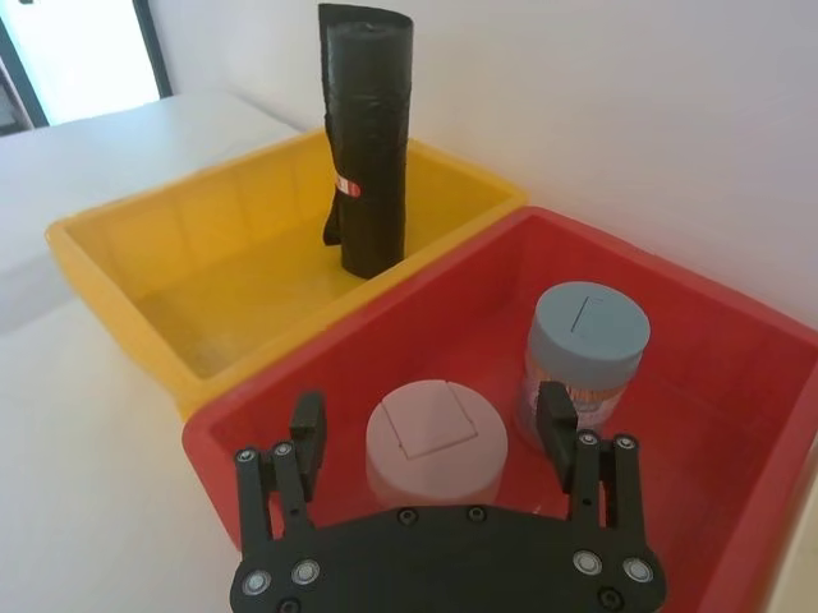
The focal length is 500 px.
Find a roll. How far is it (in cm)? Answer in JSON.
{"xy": [368, 142], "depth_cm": 28.7}
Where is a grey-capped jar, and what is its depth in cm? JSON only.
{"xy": [587, 346], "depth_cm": 20.4}
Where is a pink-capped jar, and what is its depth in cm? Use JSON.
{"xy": [435, 442], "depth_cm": 17.0}
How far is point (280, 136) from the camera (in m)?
0.534
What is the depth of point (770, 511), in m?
0.165
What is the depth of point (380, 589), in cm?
10.0
